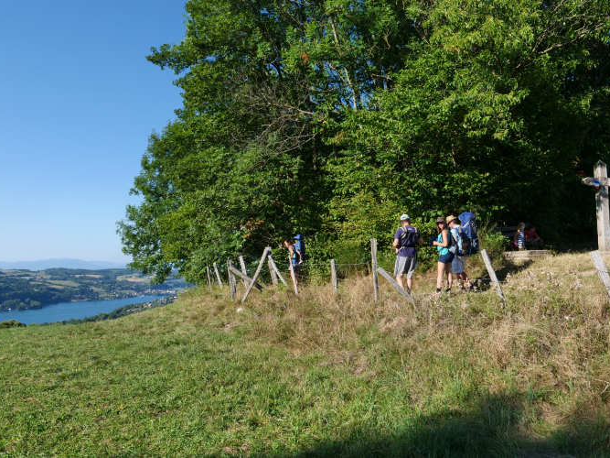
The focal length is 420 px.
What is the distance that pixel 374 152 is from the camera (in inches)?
598

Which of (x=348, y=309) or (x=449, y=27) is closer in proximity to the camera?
(x=348, y=309)

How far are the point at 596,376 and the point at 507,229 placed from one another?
1088 cm

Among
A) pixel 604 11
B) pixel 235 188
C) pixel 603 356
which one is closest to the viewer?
pixel 603 356

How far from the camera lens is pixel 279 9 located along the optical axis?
59.0 feet

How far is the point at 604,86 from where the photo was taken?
59.2 feet

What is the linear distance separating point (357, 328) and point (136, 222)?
27958 millimetres

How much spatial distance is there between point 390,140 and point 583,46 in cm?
745

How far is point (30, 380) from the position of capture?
6.60 metres

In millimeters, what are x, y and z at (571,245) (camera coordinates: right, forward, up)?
(10616, 17055, -637)

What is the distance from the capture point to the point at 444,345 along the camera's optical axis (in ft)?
20.0

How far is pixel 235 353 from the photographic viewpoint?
7.81 meters

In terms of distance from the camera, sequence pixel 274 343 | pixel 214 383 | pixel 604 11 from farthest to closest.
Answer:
pixel 604 11
pixel 274 343
pixel 214 383

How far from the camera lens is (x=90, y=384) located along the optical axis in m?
6.34

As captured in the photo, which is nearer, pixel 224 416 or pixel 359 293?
pixel 224 416

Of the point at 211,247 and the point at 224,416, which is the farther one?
the point at 211,247

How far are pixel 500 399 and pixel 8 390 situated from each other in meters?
6.61

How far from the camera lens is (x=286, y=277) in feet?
44.0

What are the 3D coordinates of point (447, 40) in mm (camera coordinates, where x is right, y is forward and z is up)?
(4213, 12572, 5560)

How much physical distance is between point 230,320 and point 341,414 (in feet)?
20.4

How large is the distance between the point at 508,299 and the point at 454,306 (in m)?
0.79

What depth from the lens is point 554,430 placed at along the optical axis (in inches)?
162

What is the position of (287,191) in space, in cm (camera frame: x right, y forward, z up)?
(-69, 1666, 146)
